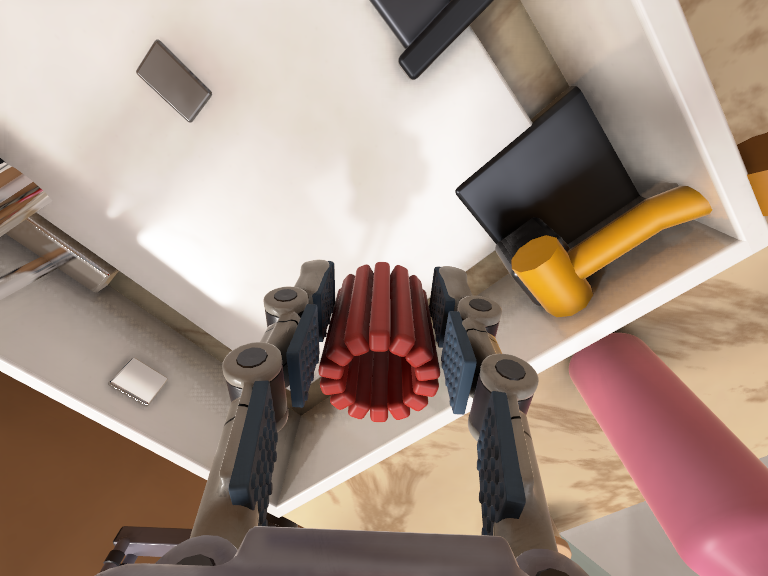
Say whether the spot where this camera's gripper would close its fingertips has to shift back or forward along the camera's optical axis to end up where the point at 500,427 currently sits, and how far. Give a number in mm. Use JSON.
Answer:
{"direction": "back", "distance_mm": 60}

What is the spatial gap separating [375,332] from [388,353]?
47 millimetres

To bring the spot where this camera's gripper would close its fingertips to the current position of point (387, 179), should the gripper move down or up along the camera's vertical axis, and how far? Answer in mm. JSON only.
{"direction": "up", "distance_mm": 78}

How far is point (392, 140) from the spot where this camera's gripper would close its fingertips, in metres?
0.124

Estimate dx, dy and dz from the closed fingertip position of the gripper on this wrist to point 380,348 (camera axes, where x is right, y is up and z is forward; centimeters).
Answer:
(-0.1, -1.2, -2.2)

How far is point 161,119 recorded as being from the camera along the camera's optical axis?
8.34 inches

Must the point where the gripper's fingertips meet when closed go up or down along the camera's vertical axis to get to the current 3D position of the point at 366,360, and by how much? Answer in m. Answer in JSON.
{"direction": "down", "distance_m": 0.023}

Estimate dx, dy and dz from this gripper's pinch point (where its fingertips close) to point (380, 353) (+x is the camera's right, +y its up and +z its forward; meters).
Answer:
(-0.001, -0.021, 0.020)

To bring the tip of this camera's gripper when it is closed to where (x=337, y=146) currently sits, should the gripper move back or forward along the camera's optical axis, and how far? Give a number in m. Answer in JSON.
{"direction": "forward", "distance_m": 0.078}

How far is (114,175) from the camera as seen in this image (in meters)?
0.229

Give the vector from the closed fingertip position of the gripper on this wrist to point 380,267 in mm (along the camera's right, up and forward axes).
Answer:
(-1, 17, 17)

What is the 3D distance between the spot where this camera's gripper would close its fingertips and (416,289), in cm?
2.1

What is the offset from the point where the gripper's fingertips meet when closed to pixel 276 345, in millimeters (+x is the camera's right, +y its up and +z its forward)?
(-31, -9, -37)

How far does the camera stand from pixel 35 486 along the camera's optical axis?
124.6cm

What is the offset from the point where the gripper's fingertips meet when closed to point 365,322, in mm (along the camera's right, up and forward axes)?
(-6, -4, -15)

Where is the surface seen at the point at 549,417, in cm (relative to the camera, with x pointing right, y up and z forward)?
(16.5, -12.9, 35.3)

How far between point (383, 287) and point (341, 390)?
0.042m

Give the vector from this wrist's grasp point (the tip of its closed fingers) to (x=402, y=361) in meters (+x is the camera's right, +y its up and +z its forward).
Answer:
(0.008, -0.023, 0.009)

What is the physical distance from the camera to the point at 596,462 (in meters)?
0.387

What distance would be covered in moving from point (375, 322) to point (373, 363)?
4.1cm
